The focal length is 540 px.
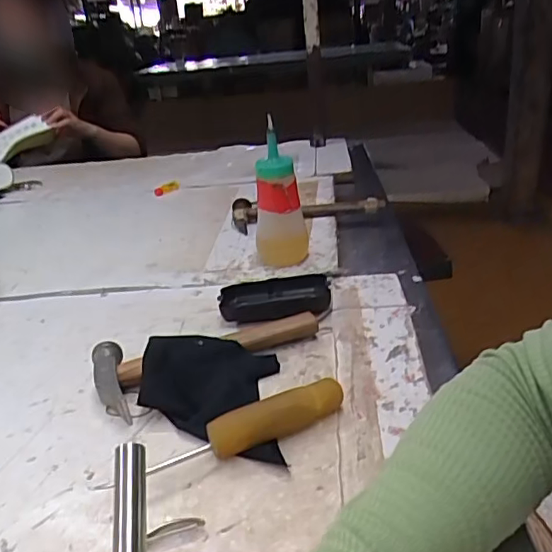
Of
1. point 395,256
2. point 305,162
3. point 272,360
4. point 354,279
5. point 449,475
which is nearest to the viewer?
point 449,475

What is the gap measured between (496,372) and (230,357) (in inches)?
8.87

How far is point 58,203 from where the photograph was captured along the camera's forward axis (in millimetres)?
1039

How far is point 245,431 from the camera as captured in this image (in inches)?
14.93

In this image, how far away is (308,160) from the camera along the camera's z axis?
1.15m

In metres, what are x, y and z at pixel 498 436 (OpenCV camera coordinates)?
(0.122, 0.088, 0.297)

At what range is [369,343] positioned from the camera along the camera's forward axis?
0.49m

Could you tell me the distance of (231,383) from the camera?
45.1cm

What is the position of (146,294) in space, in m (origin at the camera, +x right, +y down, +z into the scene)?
(-0.151, 0.022, 0.632)

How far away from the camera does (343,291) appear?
1.934ft

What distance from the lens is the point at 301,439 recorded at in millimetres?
393

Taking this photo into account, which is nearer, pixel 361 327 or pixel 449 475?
pixel 449 475

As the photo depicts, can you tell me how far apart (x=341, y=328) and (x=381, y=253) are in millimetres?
219

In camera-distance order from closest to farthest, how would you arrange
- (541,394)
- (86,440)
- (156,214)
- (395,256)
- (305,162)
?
(541,394), (86,440), (395,256), (156,214), (305,162)

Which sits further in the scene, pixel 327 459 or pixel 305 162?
pixel 305 162

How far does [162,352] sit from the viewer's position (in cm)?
48.1

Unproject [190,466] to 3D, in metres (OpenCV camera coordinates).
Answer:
(-0.059, 0.131, 0.373)

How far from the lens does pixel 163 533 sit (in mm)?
325

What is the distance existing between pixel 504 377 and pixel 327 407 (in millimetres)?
129

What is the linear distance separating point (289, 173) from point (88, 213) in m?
0.49

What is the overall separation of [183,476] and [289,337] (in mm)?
168

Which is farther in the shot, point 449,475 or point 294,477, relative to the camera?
point 294,477

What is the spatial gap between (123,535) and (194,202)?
2.645ft
